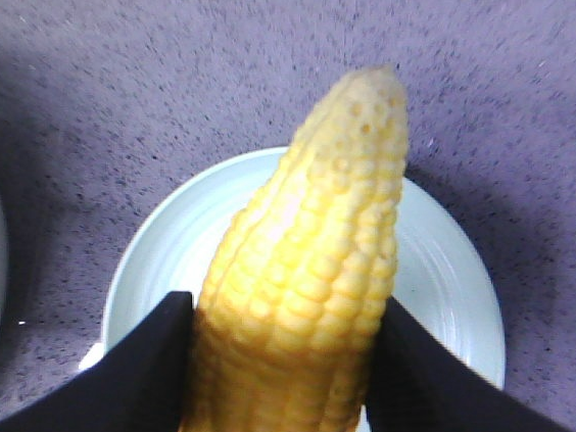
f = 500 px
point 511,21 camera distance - 29 centimetres.
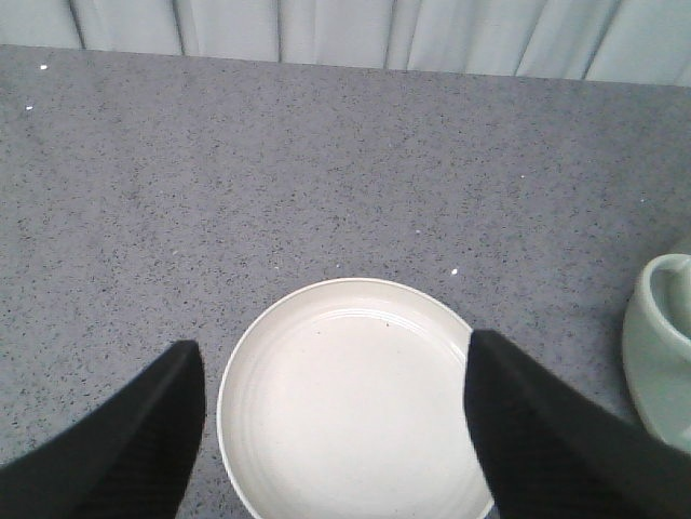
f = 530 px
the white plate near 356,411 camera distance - 37 centimetres.
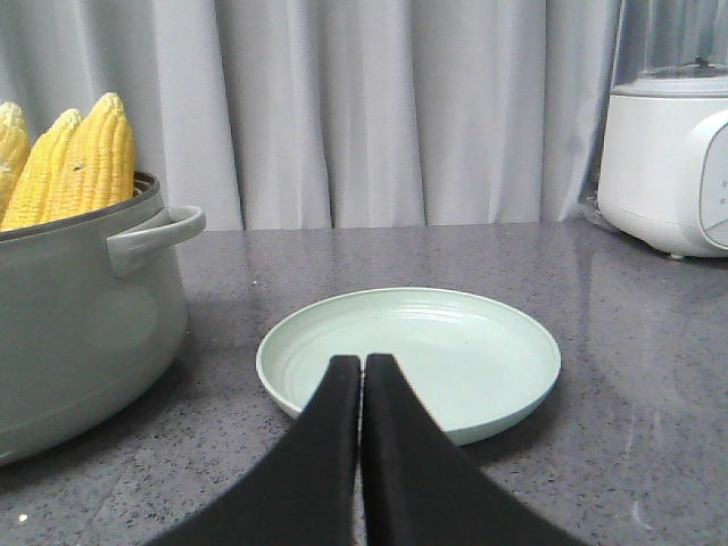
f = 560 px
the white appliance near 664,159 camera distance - 56 centimetres.
